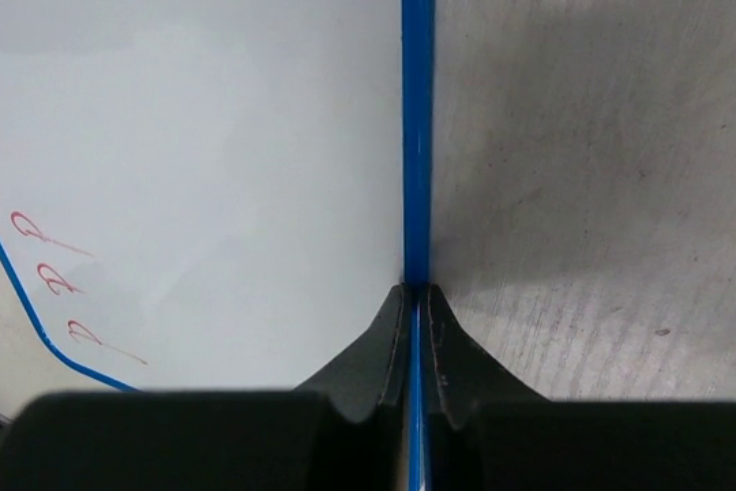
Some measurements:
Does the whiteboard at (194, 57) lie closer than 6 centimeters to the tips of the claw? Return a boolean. False
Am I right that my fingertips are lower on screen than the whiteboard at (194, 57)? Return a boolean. True
